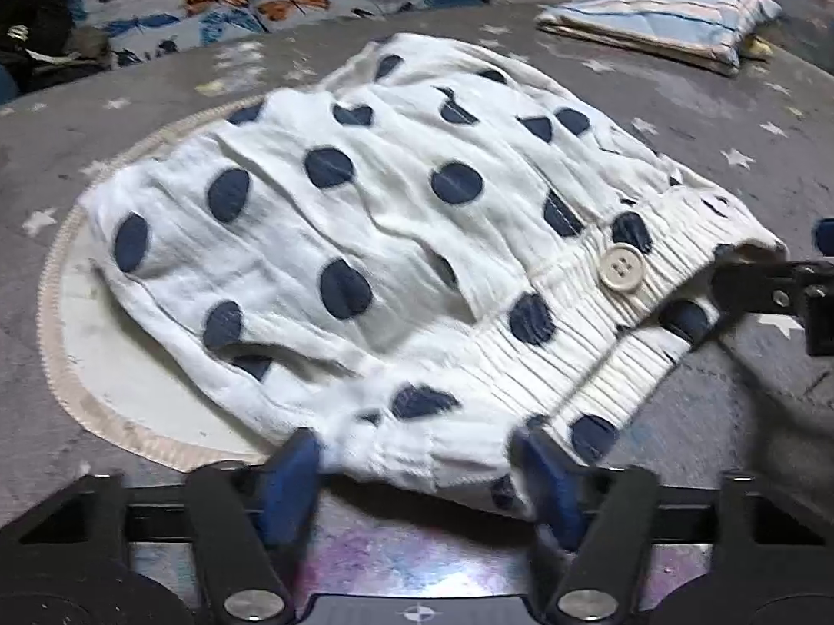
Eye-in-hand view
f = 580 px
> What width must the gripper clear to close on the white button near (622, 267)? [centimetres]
1.8 centimetres
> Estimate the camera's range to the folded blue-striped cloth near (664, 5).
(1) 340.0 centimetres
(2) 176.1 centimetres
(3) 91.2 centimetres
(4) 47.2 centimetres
(4)
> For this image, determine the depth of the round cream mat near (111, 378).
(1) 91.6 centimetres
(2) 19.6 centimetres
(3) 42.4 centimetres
(2)
